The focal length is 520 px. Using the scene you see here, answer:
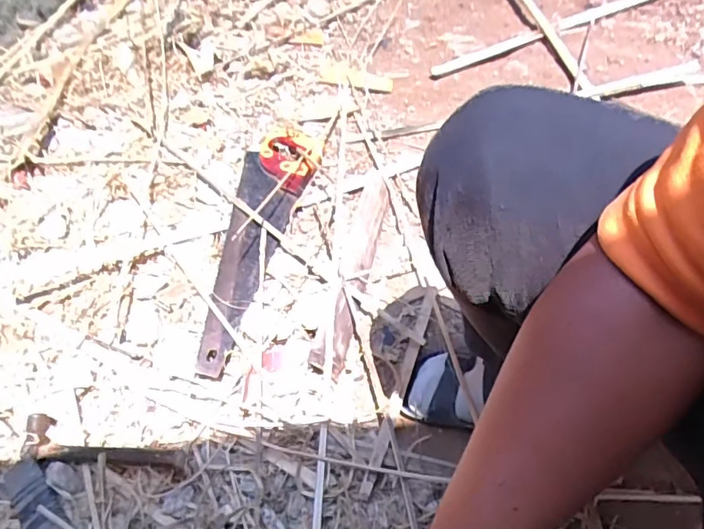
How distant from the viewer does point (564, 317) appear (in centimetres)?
29.9

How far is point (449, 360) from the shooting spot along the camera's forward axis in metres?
0.700

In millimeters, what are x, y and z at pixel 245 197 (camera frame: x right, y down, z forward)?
(-183, -114, 899)

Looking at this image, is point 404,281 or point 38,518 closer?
point 38,518

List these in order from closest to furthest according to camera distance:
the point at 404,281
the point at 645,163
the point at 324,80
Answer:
the point at 645,163 → the point at 404,281 → the point at 324,80

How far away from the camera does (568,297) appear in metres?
0.302

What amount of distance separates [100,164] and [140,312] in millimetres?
345

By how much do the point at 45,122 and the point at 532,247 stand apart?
1058mm

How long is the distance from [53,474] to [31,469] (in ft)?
0.109

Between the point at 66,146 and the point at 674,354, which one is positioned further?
the point at 66,146

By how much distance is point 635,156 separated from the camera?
0.363 m

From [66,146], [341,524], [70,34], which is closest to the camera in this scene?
[341,524]

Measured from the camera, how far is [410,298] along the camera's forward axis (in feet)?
2.592

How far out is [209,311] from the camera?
0.752 m

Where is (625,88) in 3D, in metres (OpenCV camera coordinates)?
(0.539, -0.347, 1.030)

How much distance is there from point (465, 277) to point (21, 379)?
675mm

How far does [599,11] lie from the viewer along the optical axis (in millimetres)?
1220

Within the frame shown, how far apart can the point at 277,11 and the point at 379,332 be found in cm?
97.3

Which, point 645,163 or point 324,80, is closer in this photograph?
point 645,163

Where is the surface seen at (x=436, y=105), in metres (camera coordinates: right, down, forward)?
(0.174, -0.328, 1.081)

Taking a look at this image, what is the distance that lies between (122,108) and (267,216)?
46.2 cm

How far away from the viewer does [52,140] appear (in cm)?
104.8

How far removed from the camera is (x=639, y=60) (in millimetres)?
1090
